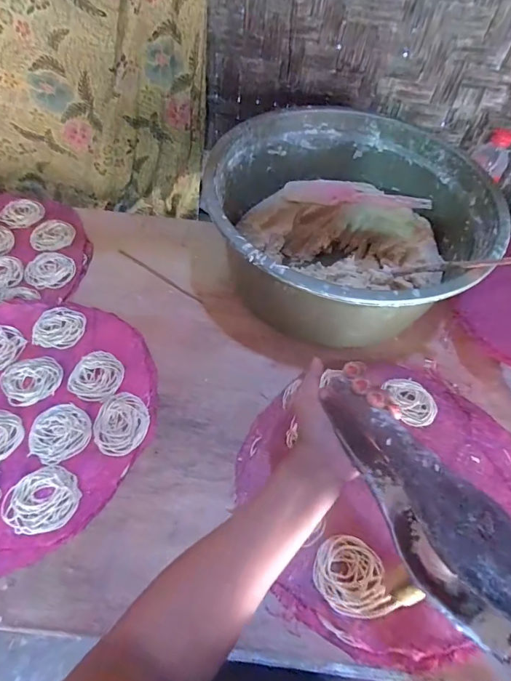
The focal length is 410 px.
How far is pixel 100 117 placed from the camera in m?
0.714

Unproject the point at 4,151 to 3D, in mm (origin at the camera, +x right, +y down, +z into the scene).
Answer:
(-488, -367, 784)

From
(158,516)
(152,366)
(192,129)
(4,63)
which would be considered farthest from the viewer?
(192,129)

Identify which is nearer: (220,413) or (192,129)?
(220,413)

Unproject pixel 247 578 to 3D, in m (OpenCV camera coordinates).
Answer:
(-0.007, 0.198, 0.343)

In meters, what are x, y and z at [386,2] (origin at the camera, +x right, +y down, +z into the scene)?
(0.207, -0.534, 0.662)

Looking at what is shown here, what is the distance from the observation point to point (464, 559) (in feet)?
0.934

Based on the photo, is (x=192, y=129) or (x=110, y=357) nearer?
(x=110, y=357)

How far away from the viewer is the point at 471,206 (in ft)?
2.089

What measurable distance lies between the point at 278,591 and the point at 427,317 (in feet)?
1.498

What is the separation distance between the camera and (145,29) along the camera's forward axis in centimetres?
63.1

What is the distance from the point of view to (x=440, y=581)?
0.321 m

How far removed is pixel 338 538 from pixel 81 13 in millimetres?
783

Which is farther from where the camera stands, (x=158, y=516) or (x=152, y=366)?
(x=152, y=366)

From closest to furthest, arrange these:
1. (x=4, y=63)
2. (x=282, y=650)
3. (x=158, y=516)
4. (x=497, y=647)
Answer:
(x=497, y=647) → (x=282, y=650) → (x=158, y=516) → (x=4, y=63)

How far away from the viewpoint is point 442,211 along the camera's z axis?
687mm

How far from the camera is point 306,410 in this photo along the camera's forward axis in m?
0.421

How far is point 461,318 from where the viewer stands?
0.646m

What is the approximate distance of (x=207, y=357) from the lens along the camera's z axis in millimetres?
607

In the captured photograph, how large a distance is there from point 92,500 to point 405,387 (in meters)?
0.434

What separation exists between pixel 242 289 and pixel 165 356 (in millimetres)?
165

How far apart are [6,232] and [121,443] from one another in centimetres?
46.6

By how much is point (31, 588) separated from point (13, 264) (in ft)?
1.590
